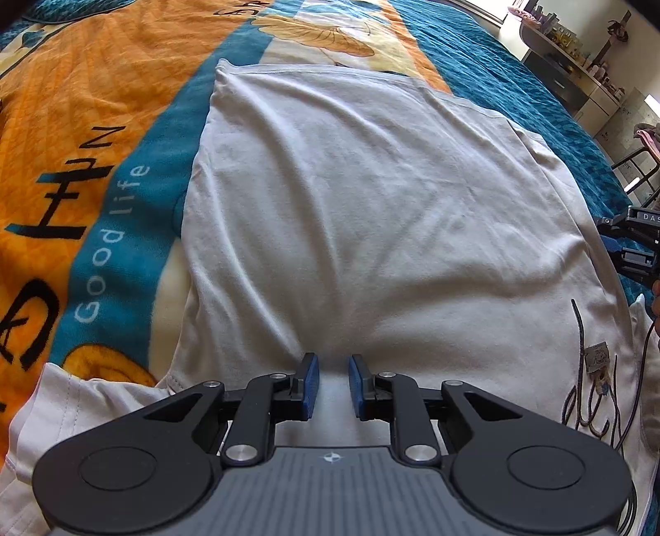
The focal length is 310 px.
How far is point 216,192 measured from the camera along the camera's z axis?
16.8 centimetres

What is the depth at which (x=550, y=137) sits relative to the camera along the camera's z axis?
36.4 cm

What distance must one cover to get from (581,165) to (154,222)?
575 millimetres

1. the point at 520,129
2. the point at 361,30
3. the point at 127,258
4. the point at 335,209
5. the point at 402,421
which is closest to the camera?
the point at 402,421

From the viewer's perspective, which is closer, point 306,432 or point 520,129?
point 306,432

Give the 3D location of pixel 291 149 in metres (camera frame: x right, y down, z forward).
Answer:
(-0.029, -0.098, 0.196)

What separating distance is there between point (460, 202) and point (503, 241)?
4.5 cm

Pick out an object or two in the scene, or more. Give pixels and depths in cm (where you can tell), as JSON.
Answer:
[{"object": "pale T-shirt", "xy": [371, 215], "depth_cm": 18.7}, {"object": "orange-and-teal blanket", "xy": [90, 123]}]

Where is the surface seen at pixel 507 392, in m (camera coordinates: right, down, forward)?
(0.105, 0.062, 0.156)

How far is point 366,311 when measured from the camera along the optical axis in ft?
0.52

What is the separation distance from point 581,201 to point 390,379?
36.9 cm

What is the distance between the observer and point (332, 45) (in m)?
0.31

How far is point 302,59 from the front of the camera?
26.8cm

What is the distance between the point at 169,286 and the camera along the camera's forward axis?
14.4 cm

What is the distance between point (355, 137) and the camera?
21.6 cm

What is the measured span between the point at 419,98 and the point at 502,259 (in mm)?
200

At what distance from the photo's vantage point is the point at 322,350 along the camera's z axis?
0.484 feet

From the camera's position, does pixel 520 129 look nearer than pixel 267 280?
No
